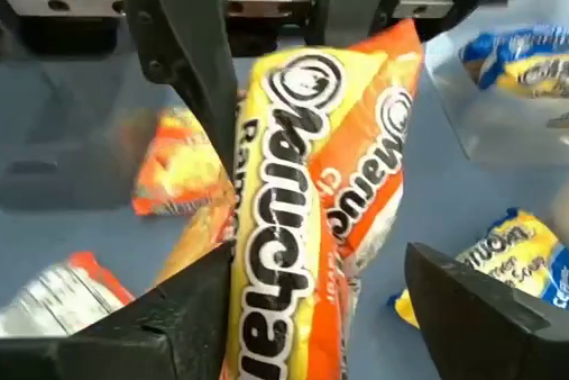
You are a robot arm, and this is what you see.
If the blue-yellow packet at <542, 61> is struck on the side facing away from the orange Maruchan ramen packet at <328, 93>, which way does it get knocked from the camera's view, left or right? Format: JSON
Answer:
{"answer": "left"}
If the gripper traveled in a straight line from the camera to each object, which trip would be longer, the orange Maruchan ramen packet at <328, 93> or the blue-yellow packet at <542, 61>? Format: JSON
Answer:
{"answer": "the blue-yellow packet"}
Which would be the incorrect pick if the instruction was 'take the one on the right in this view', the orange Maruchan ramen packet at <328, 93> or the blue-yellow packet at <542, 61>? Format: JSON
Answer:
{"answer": "the orange Maruchan ramen packet"}
